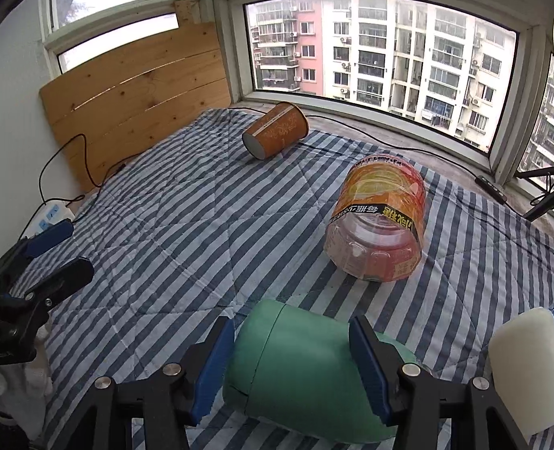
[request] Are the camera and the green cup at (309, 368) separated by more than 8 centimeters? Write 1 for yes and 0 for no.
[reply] 1
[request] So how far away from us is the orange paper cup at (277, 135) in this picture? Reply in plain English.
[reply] It's about 34.2 centimeters away.
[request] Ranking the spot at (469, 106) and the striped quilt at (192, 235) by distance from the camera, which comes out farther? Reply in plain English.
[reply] The farther one is the spot at (469, 106).
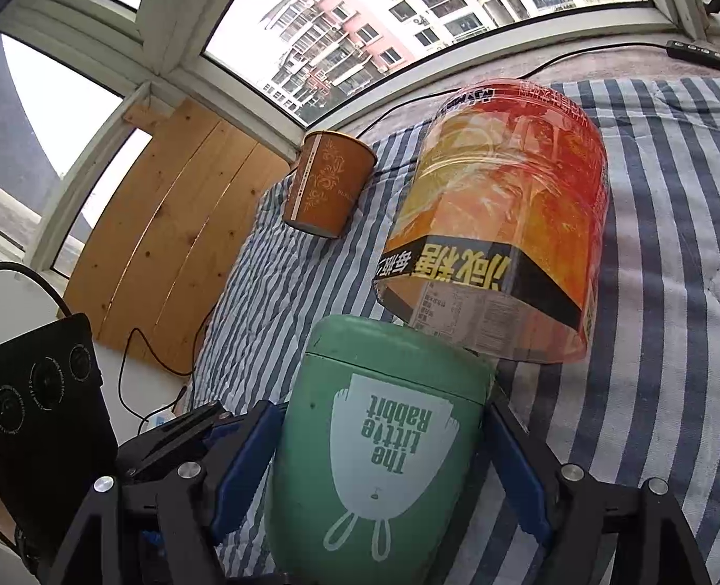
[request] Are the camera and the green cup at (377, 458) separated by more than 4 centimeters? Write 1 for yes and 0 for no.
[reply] 1
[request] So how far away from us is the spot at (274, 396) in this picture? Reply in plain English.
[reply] It's about 24.8 centimeters away.
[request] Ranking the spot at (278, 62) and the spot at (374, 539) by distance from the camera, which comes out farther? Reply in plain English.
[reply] The farther one is the spot at (278, 62).
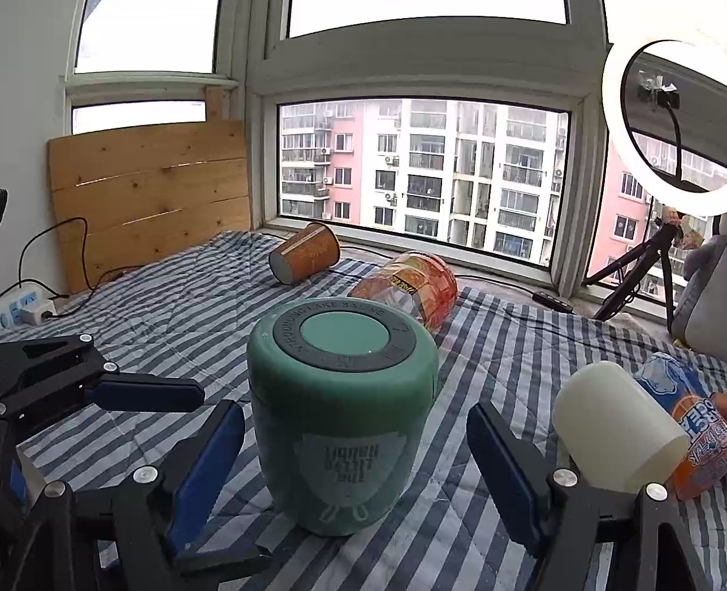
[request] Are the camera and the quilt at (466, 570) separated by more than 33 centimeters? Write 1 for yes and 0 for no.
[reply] 0
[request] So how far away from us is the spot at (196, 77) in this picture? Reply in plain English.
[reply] It's about 56.4 centimeters away.
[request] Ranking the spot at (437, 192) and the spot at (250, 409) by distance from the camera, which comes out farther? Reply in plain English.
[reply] The farther one is the spot at (437, 192).
